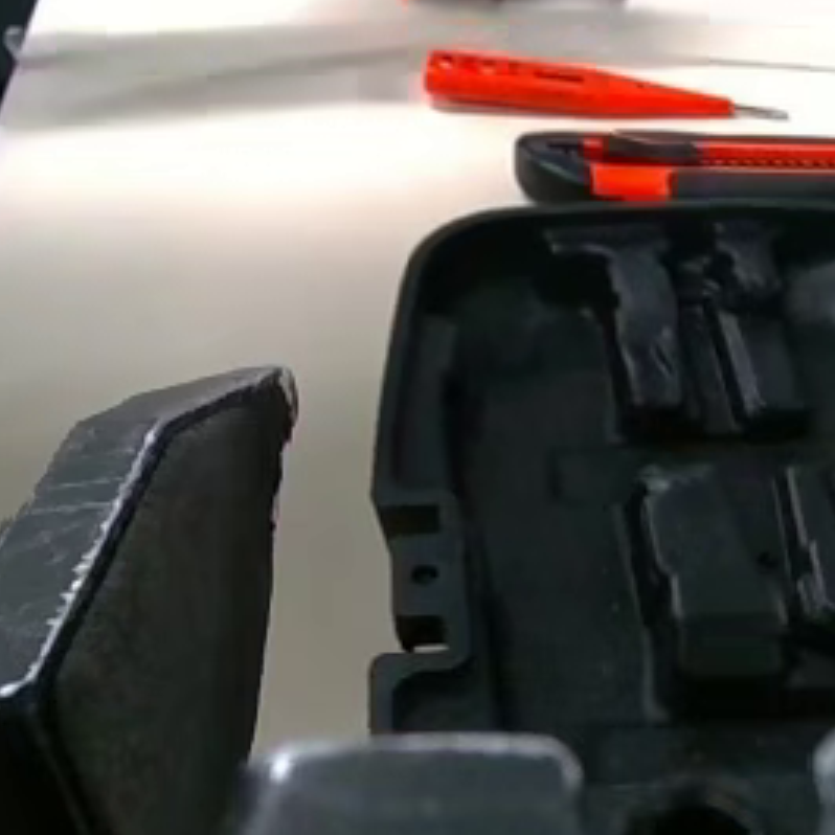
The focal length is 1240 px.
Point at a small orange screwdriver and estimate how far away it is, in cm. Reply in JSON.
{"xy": [472, 80], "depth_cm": 41.6}
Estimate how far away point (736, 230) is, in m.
0.332
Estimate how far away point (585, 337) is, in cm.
31.5
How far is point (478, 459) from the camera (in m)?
0.279
